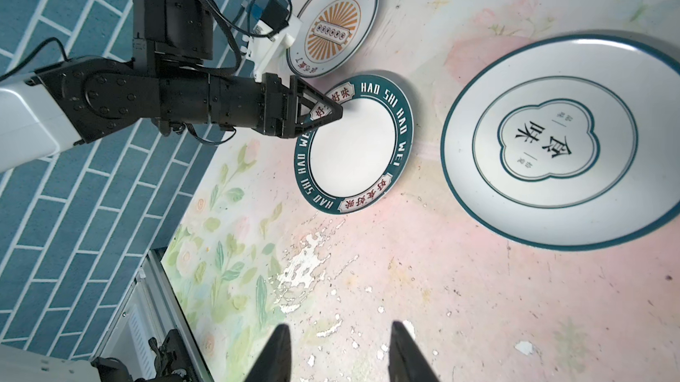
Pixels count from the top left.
Query: How far past the fingertips, in the pointing direction, is the lettered plate at 351,157, in cm? Leave out the unit.
Result: 28.5
Query: distance left right from fingers to the lettered plate at 351,157, in cm?
Result: 2.5 to the right
